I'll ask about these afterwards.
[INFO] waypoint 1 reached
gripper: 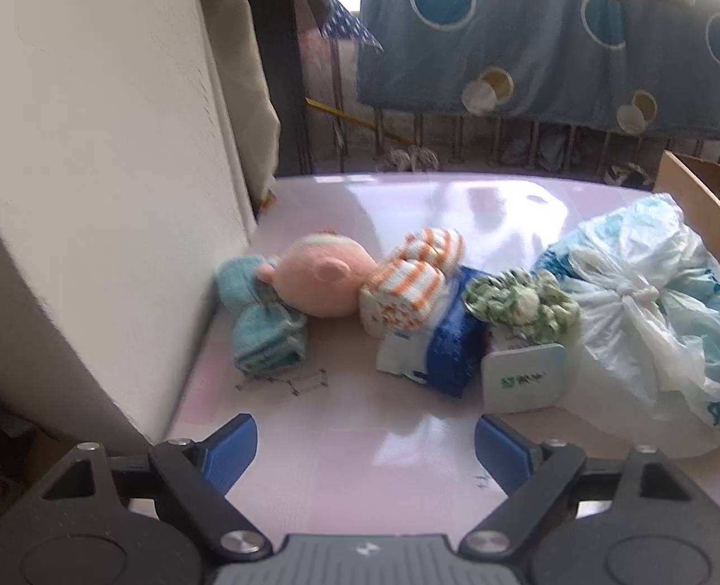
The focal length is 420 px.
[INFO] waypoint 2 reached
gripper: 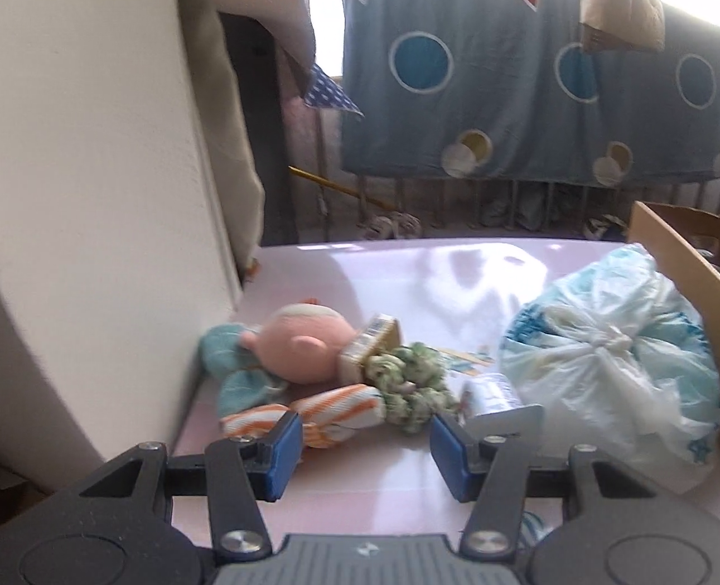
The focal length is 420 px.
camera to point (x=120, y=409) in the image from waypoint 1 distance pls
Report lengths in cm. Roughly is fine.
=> Roughly 28 centimetres.
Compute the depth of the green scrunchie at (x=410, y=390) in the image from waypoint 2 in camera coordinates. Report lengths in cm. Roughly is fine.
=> Approximately 35 centimetres.
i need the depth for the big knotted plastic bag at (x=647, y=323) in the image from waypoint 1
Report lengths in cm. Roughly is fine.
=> 25 centimetres.
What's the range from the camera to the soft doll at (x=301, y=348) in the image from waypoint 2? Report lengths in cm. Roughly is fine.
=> That's 36 centimetres.
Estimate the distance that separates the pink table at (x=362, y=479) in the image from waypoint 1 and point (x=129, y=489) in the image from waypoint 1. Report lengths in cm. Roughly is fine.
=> Approximately 22 centimetres.
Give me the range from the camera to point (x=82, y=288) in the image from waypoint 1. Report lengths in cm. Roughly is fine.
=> The camera is 24 centimetres from point (x=82, y=288) in the image from waypoint 1.
